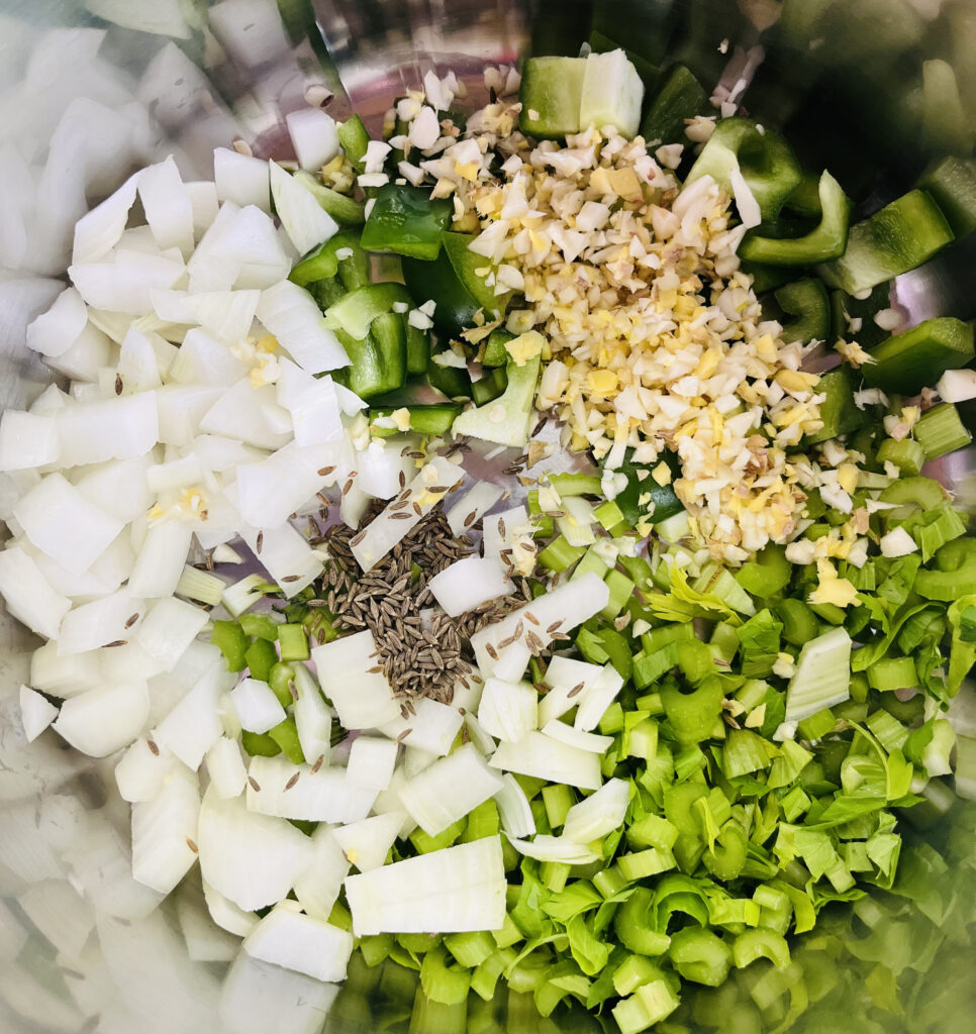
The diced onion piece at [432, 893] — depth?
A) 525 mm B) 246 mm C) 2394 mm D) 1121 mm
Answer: B
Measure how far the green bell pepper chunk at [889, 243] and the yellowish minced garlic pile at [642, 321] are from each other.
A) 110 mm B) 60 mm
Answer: B
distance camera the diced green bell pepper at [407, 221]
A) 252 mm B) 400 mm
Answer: A
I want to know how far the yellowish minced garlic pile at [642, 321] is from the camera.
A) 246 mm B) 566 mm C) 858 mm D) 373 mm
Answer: A
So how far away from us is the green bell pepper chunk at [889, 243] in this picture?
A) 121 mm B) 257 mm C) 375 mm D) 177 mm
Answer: B
